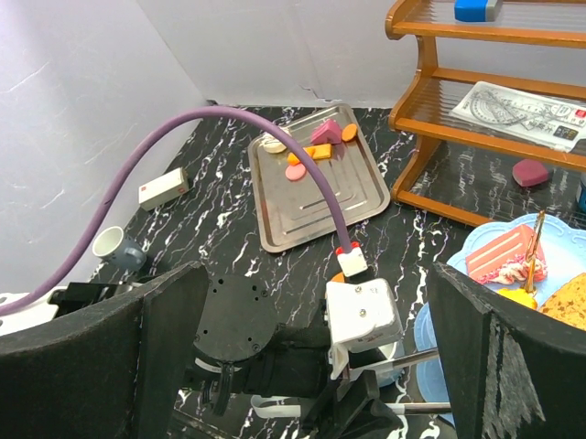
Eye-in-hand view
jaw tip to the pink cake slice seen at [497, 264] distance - 26.6 centimeters
